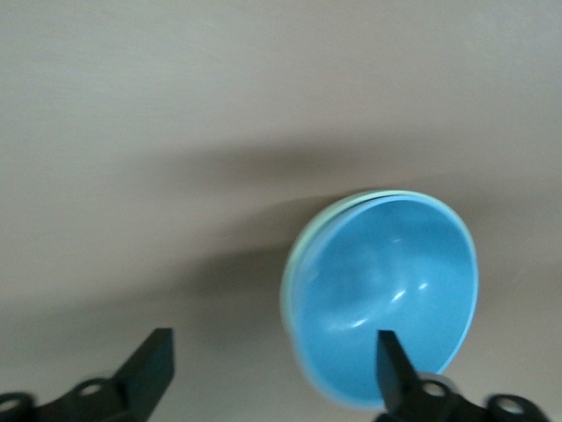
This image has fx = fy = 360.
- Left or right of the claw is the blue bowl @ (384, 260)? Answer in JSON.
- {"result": "right"}
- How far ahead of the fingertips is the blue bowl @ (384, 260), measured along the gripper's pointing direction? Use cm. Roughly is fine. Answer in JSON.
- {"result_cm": 11}
